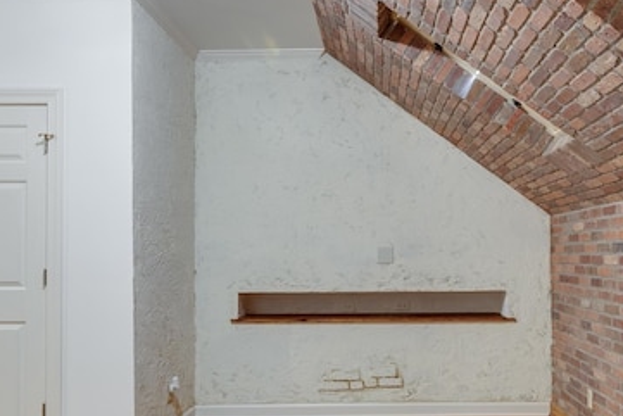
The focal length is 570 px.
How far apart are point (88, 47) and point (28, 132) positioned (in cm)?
55

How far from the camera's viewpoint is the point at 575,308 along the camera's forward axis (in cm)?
334

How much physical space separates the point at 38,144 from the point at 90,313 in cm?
94

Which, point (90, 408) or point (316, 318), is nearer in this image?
point (90, 408)

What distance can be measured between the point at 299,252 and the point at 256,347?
0.73 m

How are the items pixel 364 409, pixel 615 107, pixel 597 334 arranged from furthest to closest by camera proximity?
pixel 364 409 → pixel 597 334 → pixel 615 107

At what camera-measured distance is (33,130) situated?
334 cm

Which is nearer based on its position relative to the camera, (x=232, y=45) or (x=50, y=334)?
(x=50, y=334)

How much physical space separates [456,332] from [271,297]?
138cm

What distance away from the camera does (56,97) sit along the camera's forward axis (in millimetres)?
3322

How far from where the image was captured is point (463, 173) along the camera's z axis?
3929 mm

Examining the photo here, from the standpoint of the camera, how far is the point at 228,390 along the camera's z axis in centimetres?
401

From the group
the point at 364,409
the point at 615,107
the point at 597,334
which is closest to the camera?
the point at 615,107

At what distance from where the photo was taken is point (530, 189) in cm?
360

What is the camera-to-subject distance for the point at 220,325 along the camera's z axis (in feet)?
13.3

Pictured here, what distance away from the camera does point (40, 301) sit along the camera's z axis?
10.7 ft

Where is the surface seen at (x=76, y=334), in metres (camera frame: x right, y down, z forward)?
(-1.23, 0.68, 3.21)

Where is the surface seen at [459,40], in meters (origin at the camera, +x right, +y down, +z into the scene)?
(0.66, -0.73, 2.48)

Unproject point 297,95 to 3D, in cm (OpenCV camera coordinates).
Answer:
(-8, -78, 414)

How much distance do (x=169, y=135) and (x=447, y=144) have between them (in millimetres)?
1834

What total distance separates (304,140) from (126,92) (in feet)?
4.06

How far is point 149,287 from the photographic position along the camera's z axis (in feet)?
11.1
